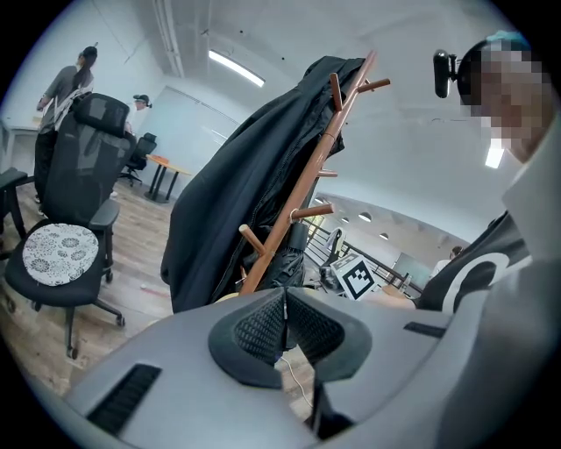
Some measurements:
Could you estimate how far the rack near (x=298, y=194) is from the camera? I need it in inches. Roughly 11.1 inches.
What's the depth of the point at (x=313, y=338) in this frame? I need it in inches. Around 2.6 inches.
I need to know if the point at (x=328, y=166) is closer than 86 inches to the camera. nope
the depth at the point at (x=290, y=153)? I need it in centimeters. Somewhere near 27.6 centimeters.
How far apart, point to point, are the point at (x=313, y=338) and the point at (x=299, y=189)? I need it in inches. That's roughly 10.3 inches.
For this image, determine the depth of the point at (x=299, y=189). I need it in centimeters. 28.2 centimeters from the camera.
